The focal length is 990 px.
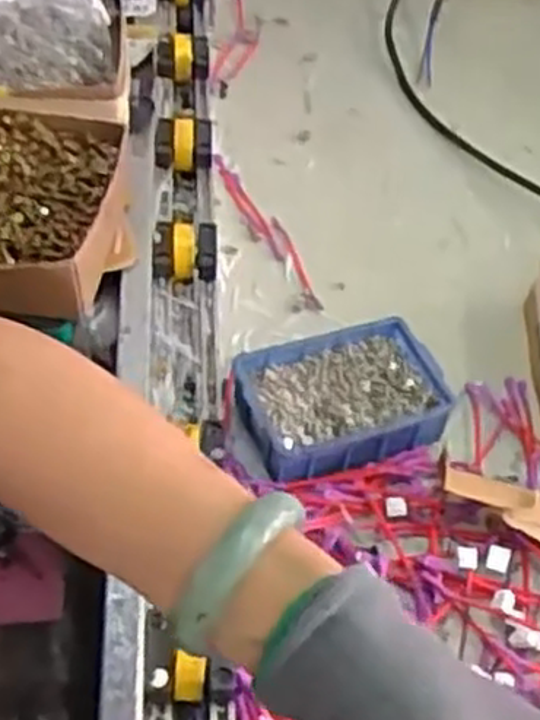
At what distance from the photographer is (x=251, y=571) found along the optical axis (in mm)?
357

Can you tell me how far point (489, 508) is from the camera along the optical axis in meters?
0.721

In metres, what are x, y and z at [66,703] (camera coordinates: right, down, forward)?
(-0.249, 0.420, 1.208)

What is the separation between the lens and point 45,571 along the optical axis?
3.371 feet

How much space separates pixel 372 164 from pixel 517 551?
0.481m

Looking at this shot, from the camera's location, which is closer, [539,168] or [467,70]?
[539,168]

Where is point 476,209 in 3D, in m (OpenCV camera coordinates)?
(0.203, -0.147, 0.973)

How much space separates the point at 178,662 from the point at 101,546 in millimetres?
195

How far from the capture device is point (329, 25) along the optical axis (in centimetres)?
119.0

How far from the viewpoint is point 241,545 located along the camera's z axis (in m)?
0.359

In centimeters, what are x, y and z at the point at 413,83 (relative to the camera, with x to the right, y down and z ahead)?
(16.3, -31.2, 112.6)

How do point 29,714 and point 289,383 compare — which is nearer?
point 289,383

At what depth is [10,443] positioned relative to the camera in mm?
397

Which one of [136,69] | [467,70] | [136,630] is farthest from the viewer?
[467,70]

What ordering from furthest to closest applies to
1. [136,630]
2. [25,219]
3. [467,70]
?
[467,70] > [25,219] > [136,630]

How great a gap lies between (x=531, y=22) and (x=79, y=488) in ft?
3.443

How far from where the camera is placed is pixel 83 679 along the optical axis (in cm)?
121.0

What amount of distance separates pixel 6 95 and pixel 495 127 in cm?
51.8

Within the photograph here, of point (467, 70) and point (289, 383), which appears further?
point (467, 70)

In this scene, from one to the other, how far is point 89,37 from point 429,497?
48.2 cm

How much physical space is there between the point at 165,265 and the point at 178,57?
0.310 meters

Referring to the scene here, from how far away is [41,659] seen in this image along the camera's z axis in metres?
1.222

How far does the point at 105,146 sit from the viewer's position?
783mm
